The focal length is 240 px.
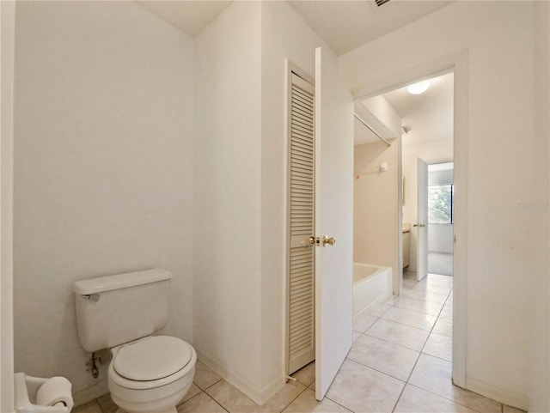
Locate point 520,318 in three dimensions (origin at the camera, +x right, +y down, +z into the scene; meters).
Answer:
(1.32, 0.60, 1.30)

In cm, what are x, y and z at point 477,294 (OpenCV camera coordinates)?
(119, 51, 142)

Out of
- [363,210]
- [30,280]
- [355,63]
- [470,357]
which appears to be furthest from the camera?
[363,210]

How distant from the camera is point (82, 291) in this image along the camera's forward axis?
4.00 feet

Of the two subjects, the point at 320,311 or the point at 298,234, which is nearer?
the point at 320,311

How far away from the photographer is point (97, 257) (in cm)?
140

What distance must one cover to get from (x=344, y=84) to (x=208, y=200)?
4.14 ft

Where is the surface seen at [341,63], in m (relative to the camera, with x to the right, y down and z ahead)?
(0.57, -1.22, 2.06)

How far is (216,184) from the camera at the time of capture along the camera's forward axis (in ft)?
5.42

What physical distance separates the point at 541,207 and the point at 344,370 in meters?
1.41

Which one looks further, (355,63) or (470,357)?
(355,63)

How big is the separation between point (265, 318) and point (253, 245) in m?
0.42

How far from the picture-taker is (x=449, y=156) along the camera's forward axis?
446 centimetres

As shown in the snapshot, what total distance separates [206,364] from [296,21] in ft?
7.97

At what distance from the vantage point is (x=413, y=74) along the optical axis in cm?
167

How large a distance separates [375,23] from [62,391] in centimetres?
251

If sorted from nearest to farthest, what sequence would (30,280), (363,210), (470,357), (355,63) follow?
1. (30,280)
2. (470,357)
3. (355,63)
4. (363,210)

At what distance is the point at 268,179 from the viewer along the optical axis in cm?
142

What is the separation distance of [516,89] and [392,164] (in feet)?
6.47

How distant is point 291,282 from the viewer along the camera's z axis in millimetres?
1563

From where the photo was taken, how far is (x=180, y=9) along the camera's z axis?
1.60 metres

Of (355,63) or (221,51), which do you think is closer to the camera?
(221,51)

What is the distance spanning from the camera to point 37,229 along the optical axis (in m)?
1.23
